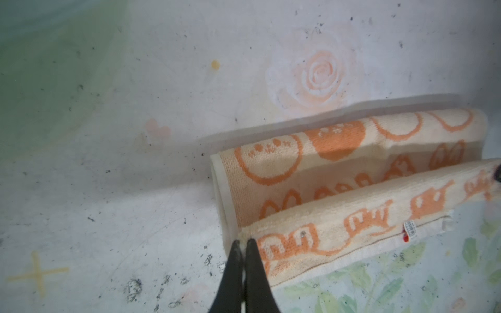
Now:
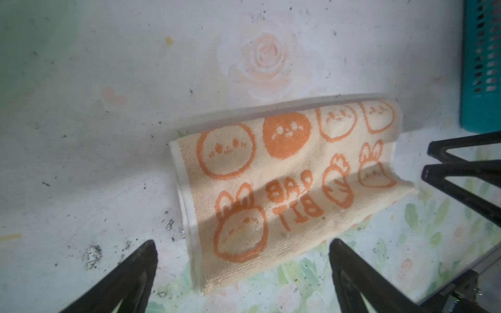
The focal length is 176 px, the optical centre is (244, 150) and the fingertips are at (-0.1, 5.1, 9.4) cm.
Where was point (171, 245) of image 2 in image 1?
[209, 280]
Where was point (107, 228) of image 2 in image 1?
[147, 263]
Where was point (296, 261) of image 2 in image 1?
[336, 298]
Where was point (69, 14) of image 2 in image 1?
[114, 43]
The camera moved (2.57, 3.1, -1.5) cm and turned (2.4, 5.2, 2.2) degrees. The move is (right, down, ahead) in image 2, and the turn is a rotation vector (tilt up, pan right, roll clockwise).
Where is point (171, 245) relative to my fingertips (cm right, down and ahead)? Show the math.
In image 1: (209, 280)
Lens distortion: small
Corrected for the turn = (209, 280) rotated by (-2.4, -5.2, -2.2) degrees = (196, 296)
Parallax in y = 296 - 245 = 51 px
Pixels from centre = 296 - 150 = 146 px
Depth = (focal length × move down - pixels from centre × move ahead) / parallax = (176 × 3.1 - 146 × (-1.5)) / 51 = (545.6 - (-219)) / 51 = 764.6 / 51 = 15.0 cm
Right of the camera ≈ -6.2 cm
Down from the camera ≈ 7.5 cm
From the fingertips = (right, down, depth) - fingertips = (-6.2, 7.5, 15.0) - (-0.1, 5.1, 9.4) = (-6.1, 2.4, 5.6) cm
Between the fingers? no
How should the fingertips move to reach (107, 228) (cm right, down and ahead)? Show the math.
In image 1: (147, 263)
Lens distortion: small
Corrected for the turn = (147, 263) rotated by (-2.4, -5.2, -2.2) degrees = (127, 285)
Parallax in y = 285 - 228 = 57 px
Pixels from centre = 285 - 150 = 135 px
Depth = (focal length × move down - pixels from centre × move ahead) / parallax = (176 × 3.1 - 135 × (-1.5)) / 57 = (545.6 - (-202.5)) / 57 = 748.1 / 57 = 13.1 cm
Right of the camera ≈ -10.2 cm
Down from the camera ≈ 5.5 cm
From the fingertips = (right, down, depth) - fingertips = (-10.2, 5.5, 13.1) - (-0.1, 5.1, 9.4) = (-10.1, 0.4, 3.7) cm
Between the fingers? no
